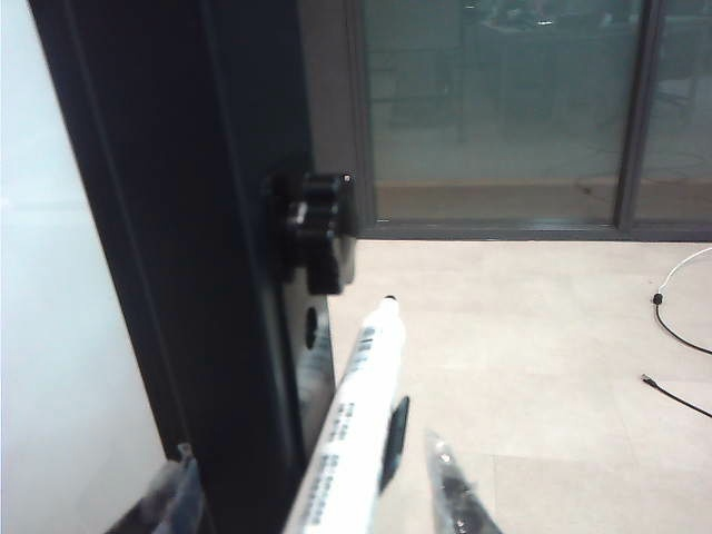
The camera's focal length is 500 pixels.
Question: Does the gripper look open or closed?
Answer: Its fingertips are apart, but it looks partly closed around something between them.

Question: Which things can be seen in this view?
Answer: White marker, black knob, dark post, white panel, glass panels, cables, pale floor, gripper fingers

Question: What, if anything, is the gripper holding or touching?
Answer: It appears to be holding a white pen or marker with a dark tip.

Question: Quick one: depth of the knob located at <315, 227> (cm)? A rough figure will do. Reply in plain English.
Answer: The knob located at <315, 227> appears at a camera distance of 9 cm.

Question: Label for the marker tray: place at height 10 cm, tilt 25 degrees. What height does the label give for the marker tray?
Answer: 10 cm

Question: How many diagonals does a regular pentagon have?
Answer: A regular pentagon has five diagonals.

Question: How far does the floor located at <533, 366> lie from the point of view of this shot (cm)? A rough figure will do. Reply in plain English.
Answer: From the viewpoint of this photo, the floor located at <533, 366> is 149 cm away.

